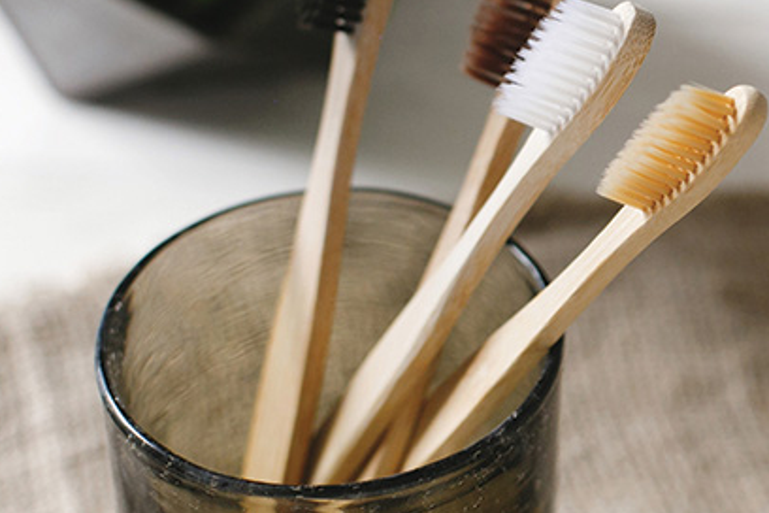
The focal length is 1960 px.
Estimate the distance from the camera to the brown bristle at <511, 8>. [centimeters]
37.6
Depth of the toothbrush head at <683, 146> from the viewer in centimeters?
32.4
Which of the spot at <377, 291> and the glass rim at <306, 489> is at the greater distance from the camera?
spot at <377, 291>
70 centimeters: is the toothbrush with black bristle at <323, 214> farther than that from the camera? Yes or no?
No.
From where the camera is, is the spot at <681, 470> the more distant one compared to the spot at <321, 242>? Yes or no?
Yes.
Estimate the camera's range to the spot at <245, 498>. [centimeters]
33.5
